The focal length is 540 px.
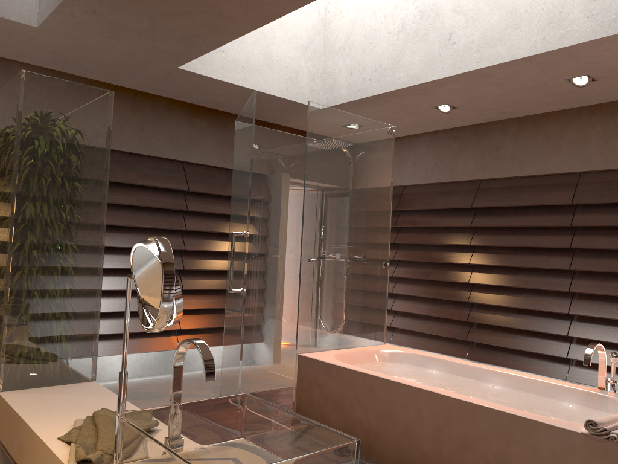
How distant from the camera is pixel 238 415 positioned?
53.4 inches

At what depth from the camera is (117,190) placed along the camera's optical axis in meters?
4.75

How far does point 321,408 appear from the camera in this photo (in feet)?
11.0

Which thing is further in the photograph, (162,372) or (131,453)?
(162,372)

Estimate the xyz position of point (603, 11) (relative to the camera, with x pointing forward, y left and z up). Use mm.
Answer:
(3097, -1703, 1277)

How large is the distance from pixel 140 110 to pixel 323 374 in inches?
118

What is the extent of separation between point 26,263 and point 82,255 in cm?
21

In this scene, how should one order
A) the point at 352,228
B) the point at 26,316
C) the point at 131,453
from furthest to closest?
1. the point at 352,228
2. the point at 26,316
3. the point at 131,453

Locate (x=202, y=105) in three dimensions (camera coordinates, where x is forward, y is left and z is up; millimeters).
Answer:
(5016, 998, 1185)

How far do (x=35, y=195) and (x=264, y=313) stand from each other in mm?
2655

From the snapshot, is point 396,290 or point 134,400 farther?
point 396,290

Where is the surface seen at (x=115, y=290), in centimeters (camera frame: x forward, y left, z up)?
(469, 169, -51)

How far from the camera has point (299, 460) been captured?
3.16 ft

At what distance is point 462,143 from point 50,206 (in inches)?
175

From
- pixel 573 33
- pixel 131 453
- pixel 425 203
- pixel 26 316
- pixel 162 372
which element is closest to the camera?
pixel 131 453

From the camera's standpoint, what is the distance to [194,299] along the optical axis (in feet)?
17.2

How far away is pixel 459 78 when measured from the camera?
12.8 feet

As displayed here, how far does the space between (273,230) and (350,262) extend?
3.01 feet

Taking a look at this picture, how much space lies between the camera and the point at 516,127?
5.14m

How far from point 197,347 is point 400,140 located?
17.5ft

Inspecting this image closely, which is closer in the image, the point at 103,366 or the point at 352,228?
the point at 352,228

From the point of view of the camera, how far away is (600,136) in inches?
179

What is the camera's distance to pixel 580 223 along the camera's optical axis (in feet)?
15.0
